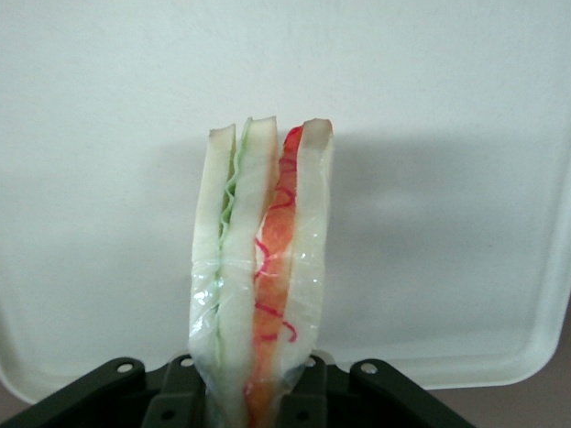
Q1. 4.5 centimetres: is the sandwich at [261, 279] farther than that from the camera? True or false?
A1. True.

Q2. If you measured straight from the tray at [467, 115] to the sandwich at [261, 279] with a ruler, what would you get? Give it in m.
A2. 0.161 metres.

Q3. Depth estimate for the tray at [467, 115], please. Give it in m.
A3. 0.200 metres.

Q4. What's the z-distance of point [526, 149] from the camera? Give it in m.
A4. 0.206 metres.

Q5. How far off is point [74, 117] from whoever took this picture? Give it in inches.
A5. 7.8 inches.

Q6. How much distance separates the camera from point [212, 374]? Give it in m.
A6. 0.103 metres.

